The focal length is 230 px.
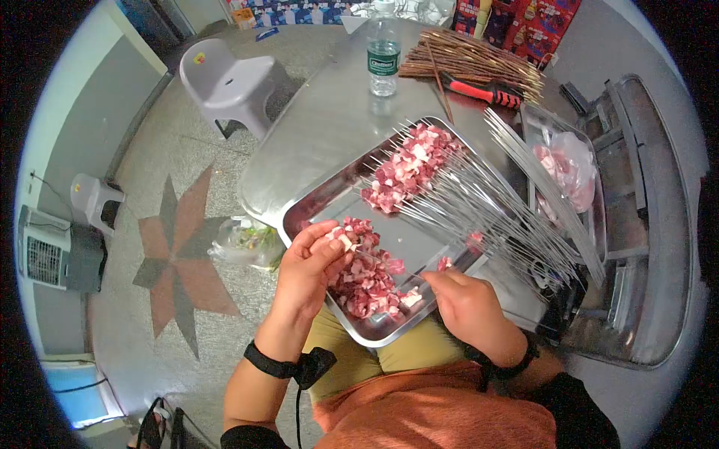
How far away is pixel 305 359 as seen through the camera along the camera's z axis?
26.1 centimetres

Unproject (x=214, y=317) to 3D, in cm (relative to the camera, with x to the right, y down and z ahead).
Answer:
(-72.5, 42.1, 87.0)

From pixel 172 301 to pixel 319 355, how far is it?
47.94 inches

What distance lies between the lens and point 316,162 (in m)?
0.41

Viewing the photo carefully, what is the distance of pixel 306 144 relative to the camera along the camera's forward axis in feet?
1.41

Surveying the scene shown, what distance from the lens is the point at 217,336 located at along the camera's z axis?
0.84 meters

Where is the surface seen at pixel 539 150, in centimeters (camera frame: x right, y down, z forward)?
(34.4, -15.7, 33.7)

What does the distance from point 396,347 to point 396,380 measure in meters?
0.07

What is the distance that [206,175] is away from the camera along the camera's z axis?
1023 mm

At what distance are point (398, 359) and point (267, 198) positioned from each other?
0.41m

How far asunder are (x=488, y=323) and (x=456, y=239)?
0.20 meters

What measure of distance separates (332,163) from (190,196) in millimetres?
1105

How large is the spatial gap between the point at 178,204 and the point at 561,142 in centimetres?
166.6

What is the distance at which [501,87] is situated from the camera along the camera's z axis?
0.40m

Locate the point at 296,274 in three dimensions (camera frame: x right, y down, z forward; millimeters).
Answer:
(-76, 50, 244)

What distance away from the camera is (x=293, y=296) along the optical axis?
233mm

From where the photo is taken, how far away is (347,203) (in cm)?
39.4

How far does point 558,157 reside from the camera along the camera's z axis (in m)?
0.31
